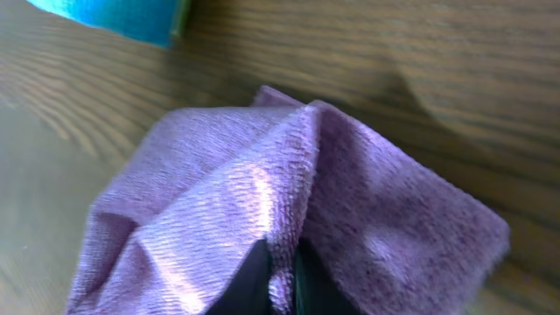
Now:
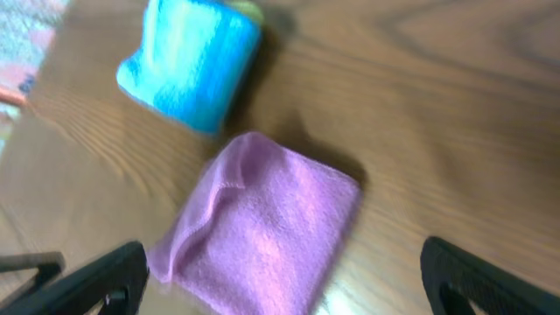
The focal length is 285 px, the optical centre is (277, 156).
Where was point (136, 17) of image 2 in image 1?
out of view
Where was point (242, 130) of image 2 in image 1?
[210, 37]
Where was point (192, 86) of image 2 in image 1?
out of view
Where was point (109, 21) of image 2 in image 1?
out of view
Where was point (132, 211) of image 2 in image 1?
[82, 184]
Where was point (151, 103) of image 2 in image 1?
[65, 12]
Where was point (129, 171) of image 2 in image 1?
[74, 132]
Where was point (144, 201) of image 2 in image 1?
[94, 168]
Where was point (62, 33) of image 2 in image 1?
out of view
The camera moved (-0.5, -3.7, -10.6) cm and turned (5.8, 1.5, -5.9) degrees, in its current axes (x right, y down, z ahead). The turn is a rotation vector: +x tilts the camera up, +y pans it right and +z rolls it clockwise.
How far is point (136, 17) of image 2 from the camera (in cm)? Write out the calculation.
Same point in image 1: out of view, so can't triangulate
Depth by eye ≈ 46.3 cm
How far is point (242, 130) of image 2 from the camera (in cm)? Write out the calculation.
Same point in image 1: (210, 37)
Lens distortion: small
Corrected for the turn = (210, 37) rotated by (-5.8, -1.5, 5.9) degrees = (216, 63)
Shift in y = 63 - 130 = -67 px
Pixels from centre = 63 - 156 = -93 px
Depth = (focal length × move down - pixels from centre × move ahead) / shift = (285 × (-3.7) - (-93) × (-10.6)) / (-67) = (-1054.5 - 985.8) / (-67) = -2040.3 / (-67) = 30.5 cm
